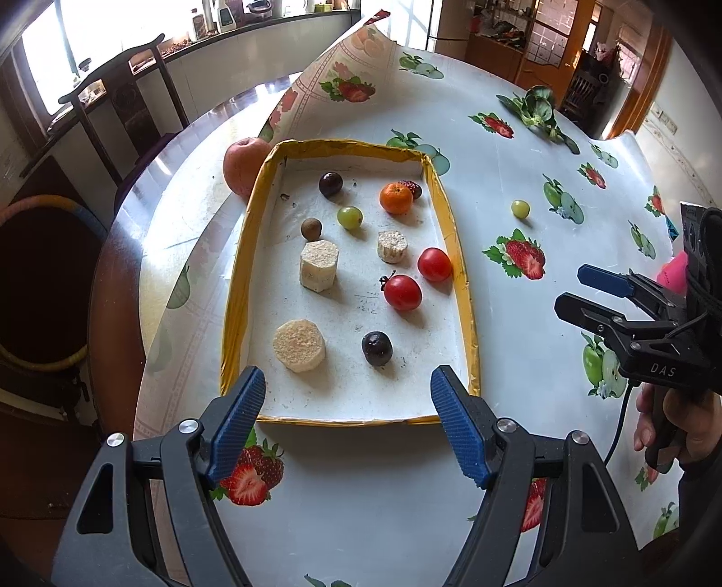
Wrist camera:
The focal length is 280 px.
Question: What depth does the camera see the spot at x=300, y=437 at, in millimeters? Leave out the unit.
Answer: 202

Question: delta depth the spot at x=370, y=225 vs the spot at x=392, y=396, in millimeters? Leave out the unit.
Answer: 80

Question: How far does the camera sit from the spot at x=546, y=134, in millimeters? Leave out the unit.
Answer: 391

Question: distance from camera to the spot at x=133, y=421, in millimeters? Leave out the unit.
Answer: 219

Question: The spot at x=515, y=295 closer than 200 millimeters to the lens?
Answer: Nope.

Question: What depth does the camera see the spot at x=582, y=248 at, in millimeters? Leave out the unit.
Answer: 294

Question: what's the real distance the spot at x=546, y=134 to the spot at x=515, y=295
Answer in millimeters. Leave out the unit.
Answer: 431

